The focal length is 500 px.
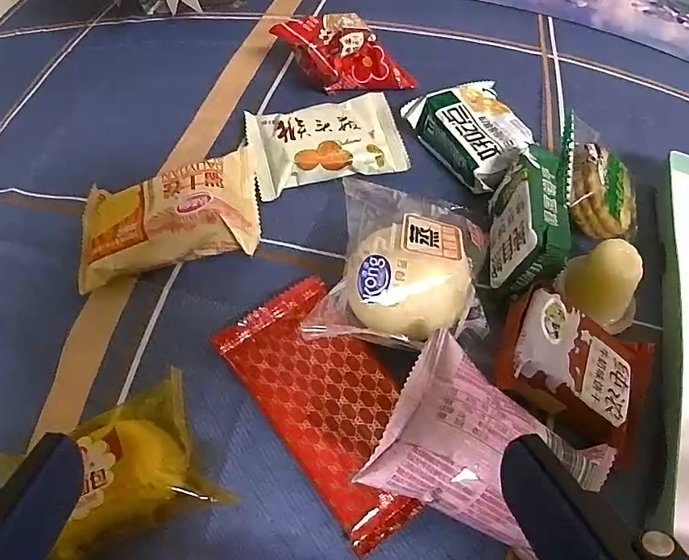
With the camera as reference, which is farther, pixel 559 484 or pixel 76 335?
pixel 76 335

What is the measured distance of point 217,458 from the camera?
205 mm

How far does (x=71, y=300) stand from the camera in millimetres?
249

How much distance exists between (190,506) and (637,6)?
500 millimetres

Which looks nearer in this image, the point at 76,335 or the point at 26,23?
the point at 76,335

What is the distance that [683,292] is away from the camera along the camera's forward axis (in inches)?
9.22

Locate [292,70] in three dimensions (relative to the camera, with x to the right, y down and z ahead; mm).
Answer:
(-35, -155, 341)

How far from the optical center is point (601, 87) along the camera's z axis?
1.069 feet

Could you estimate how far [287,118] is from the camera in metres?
0.286

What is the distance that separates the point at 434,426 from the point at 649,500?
0.128 m

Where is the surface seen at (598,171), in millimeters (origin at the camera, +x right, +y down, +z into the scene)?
(133, -56, 229)

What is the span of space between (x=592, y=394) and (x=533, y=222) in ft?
0.254

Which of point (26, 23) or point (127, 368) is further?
point (26, 23)

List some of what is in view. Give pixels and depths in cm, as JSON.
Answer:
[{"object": "round bun", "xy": [408, 278], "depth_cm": 19.2}, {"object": "pink packet", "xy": [461, 453], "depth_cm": 15.6}, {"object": "yellow packet", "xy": [138, 468], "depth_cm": 16.9}, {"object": "brown milk-biscuit packet", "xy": [581, 372], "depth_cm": 18.6}, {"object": "red patterned packet", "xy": [314, 396], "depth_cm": 21.3}]

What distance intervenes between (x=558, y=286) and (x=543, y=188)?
53mm

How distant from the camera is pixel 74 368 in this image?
228mm

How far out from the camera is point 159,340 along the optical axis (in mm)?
235

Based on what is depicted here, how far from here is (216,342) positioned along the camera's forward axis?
231mm
